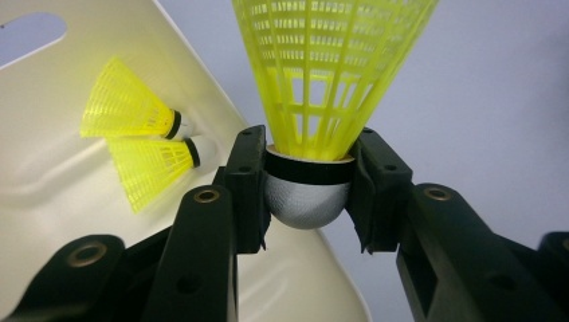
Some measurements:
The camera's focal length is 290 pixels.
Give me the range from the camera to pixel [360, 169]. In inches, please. 3.5in
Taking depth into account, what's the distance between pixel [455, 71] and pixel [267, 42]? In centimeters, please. 31.4cm
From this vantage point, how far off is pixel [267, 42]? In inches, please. 3.2in
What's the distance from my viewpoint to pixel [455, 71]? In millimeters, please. 319mm
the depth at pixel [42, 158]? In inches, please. 9.8in
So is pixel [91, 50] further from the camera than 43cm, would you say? no
